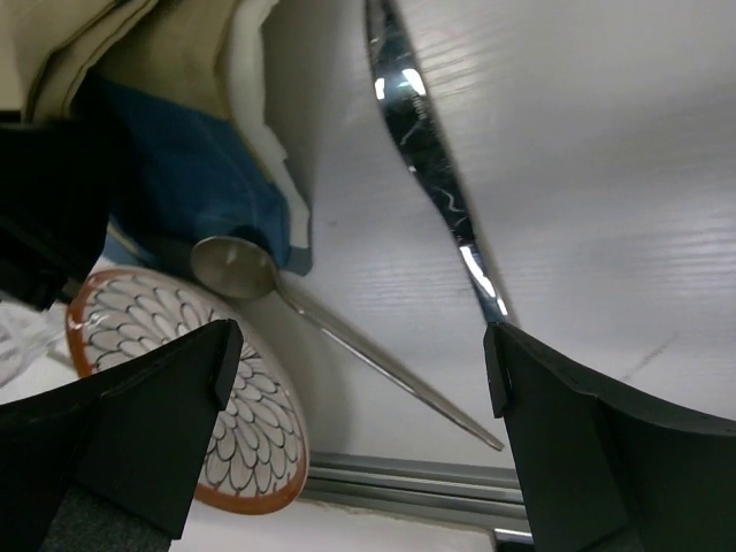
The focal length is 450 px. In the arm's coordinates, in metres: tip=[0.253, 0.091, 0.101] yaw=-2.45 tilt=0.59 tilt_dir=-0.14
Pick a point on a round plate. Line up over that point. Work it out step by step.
Round plate: pixel (129, 311)
Going straight down, the gripper lands at: (441, 241)
Gap right in the picture ≈ -0.222 m
Gap up in the picture ≈ -0.082 m
Picture right, in the arm's axes = (cos(yaw), sin(yaw)) = (cos(-2.45), sin(-2.45)) = (-0.770, -0.638)
Picture up, in the arm's axes = (-sin(yaw), cos(yaw)) = (0.638, -0.770)
Move = gap right · picture right + gap up · picture up = -0.222 · (-0.770, -0.638) + (-0.082) · (0.638, -0.770) = (0.119, 0.205) m
New position = tip + move = (0.253, 0.091) + (0.119, 0.205) = (0.372, 0.296) m
Distance to move = √(0.119² + 0.205²) = 0.237 m
Lined up already (within 0.02 m)? 0.237 ≥ 0.02, so no
